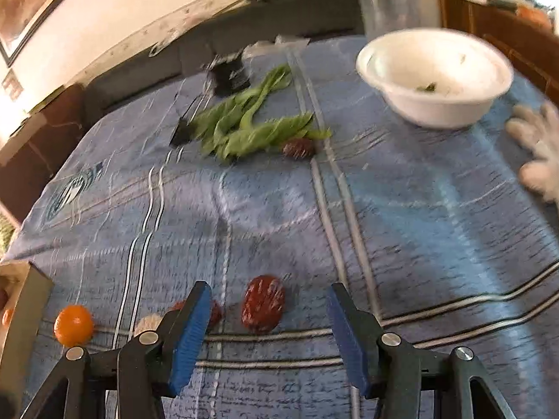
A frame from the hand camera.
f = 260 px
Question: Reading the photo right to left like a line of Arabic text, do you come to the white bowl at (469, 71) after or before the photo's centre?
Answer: before

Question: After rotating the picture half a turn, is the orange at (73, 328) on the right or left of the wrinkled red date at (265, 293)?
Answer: right

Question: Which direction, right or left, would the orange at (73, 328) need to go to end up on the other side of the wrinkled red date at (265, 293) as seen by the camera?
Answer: right

